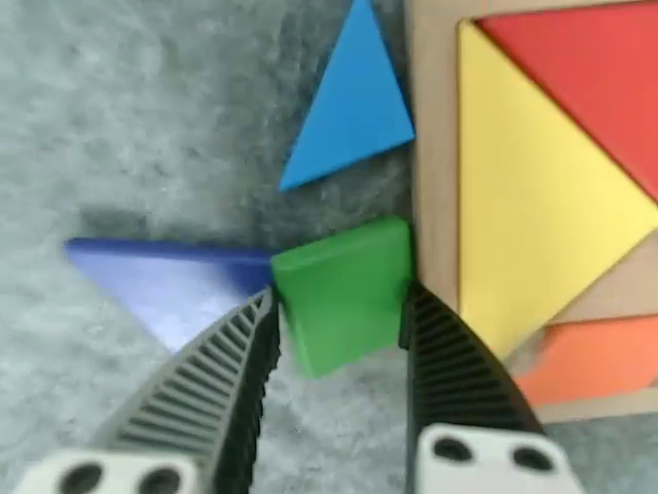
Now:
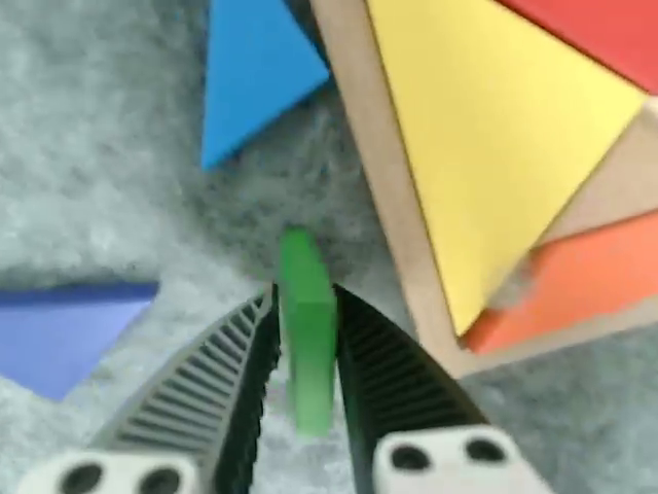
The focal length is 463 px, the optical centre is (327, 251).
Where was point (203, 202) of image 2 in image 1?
[262, 216]
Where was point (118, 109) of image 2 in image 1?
[215, 121]
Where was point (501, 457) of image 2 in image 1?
on the gripper
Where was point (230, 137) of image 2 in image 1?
[311, 169]
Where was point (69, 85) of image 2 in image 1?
[178, 90]
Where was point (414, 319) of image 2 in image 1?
hidden
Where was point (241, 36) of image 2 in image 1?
[347, 89]
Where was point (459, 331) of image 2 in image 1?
hidden
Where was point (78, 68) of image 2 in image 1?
[191, 77]
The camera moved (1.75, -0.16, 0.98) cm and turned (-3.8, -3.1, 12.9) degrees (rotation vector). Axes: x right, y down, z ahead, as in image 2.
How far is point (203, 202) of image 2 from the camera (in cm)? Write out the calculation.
Match in image 1: (262, 216)
Lens distortion: small
With the camera's turn undone = (262, 216) rotated by (3.8, 3.1, -12.9) degrees = (277, 198)
Shift in x = 277 - 203 = 74 px
Pixels from centre = 277 - 327 = -50 px
Depth = (focal length * move right - pixels from centre * move ahead) / shift = (463 * 1.75 - (-50) * 0.98) / 74 = (810.25 - (-49)) / 74 = 859.25 / 74 = 11.6 cm
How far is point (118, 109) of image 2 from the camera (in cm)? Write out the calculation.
Match in image 1: (215, 121)
Lens distortion: small
With the camera's turn undone = (215, 121) rotated by (3.8, 3.1, -12.9) degrees = (209, 115)
Shift in x = 209 - 118 = 91 px
Pixels from centre = 209 - 327 = -118 px
Depth = (focal length * move right - pixels from centre * move ahead) / shift = (463 * 1.75 - (-118) * 0.98) / 91 = (810.25 - (-115.64)) / 91 = 925.89 / 91 = 10.2 cm
